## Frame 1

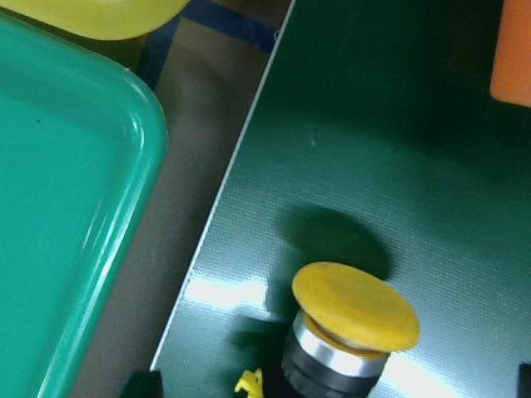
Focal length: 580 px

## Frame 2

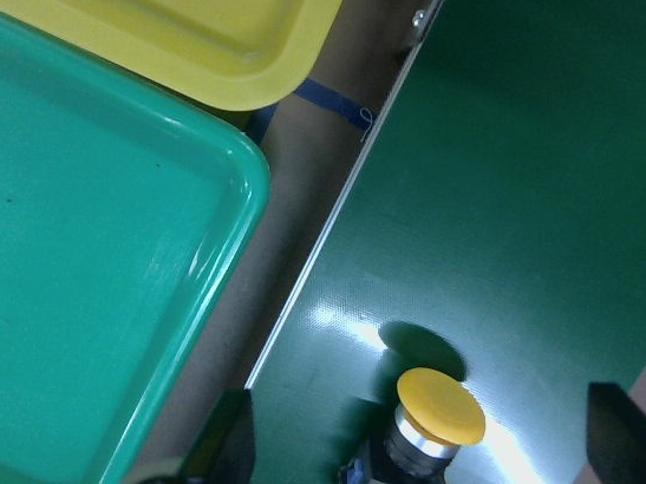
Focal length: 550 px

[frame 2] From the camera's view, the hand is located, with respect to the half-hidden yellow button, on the left.
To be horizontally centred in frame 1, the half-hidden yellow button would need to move left.
